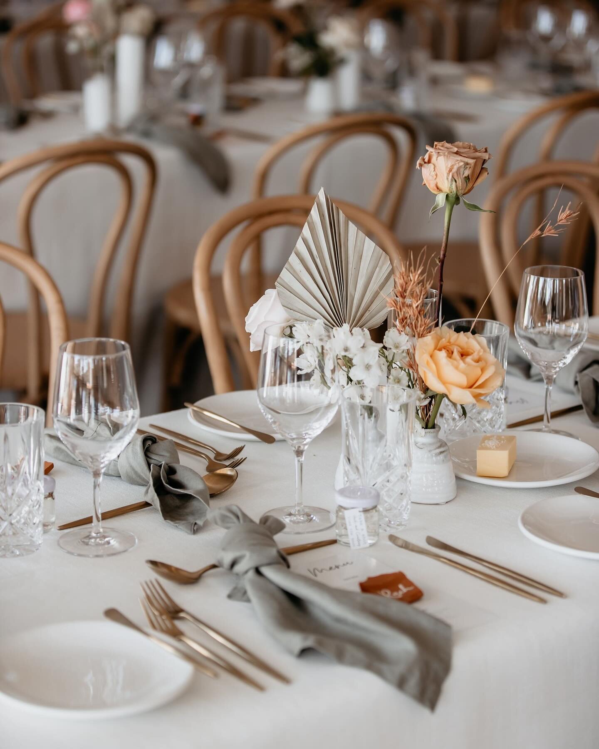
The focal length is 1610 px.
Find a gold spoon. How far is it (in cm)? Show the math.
Location: (199, 573)
Endpoints: (154, 571), (335, 543)
Span in the image = sqrt((335 - 154)^2 + (571 - 543)^2) = 183 px
True span: about 17.7 cm
Distance = focal length * true span / span in the image = 1610 * 17.7 / 183 = 155.7 cm
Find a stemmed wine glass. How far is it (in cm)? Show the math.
Location: (96, 426)
Endpoints: (94, 338), (97, 555)
Span in the image = sqrt((97 - 94)^2 + (555 - 338)^2) = 217 px
True span: about 21.3 cm
Distance = focal length * true span / span in the image = 1610 * 21.3 / 217 = 158.0 cm
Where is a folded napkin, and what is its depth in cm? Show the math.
Location: (332, 613)
Endpoints: (208, 518), (444, 678)
Span in the image = sqrt((444 - 208)^2 + (678 - 518)^2) = 285 px
True span: about 25.5 cm
Distance = focal length * true span / span in the image = 1610 * 25.5 / 285 = 144.1 cm
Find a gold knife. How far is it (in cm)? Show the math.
Location: (466, 569)
Endpoints: (389, 537), (546, 601)
Span in the image = sqrt((546 - 389)^2 + (601 - 537)^2) = 170 px
True span: about 16.6 cm
Distance = focal length * true span / span in the image = 1610 * 16.6 / 170 = 157.2 cm
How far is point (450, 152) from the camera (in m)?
1.638
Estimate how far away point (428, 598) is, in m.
1.515
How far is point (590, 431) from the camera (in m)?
2.009
